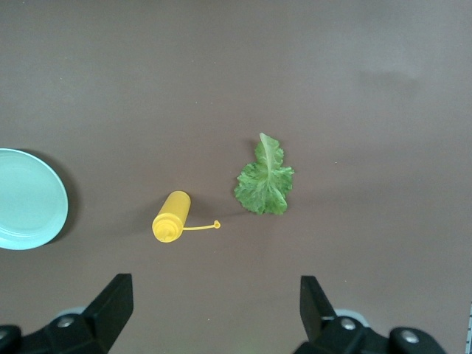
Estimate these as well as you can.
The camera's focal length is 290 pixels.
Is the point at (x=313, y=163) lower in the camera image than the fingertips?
no
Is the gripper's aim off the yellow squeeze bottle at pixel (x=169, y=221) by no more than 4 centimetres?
no
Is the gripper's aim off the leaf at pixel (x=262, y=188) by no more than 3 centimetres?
no
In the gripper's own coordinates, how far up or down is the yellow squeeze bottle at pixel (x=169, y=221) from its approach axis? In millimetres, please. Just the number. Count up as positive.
-36
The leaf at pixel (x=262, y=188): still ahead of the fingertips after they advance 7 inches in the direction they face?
yes
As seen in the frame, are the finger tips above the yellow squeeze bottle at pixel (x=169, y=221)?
no
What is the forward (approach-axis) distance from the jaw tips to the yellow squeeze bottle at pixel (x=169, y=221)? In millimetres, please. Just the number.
261
